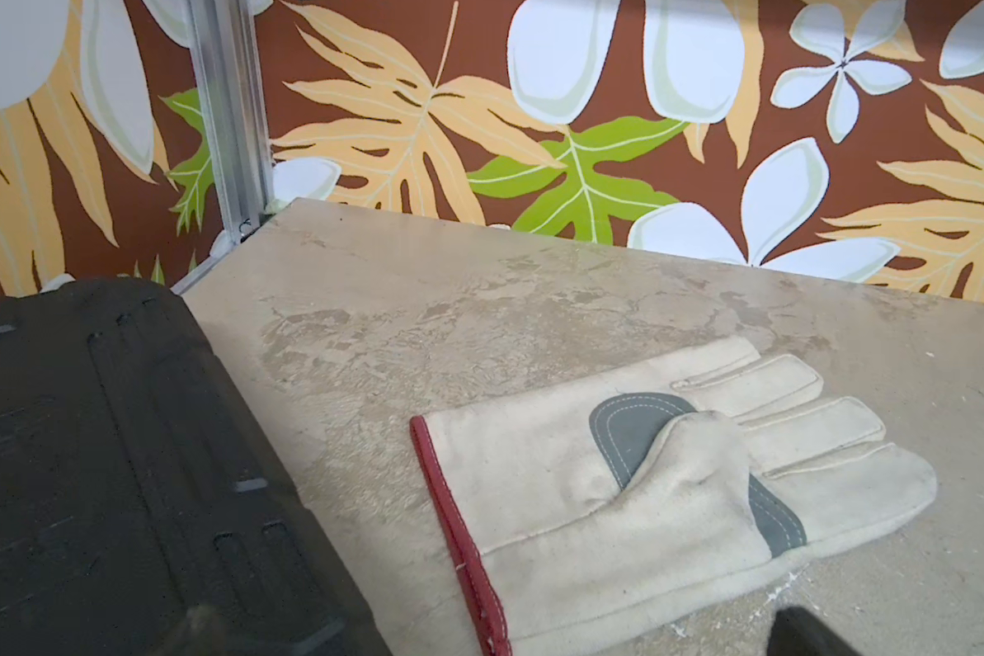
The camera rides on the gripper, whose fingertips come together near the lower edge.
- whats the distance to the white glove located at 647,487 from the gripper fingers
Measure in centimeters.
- Something like 17.6 centimeters.
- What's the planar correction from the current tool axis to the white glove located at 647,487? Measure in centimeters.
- Move 6.9 centimeters right and 8.9 centimeters down.
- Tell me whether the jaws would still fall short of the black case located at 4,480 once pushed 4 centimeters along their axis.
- Yes
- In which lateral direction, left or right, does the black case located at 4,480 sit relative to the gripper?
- Left!
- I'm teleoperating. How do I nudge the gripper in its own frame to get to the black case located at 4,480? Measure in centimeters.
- Move 15.0 centimeters left, 2.6 centimeters down and 6.8 centimeters forward.
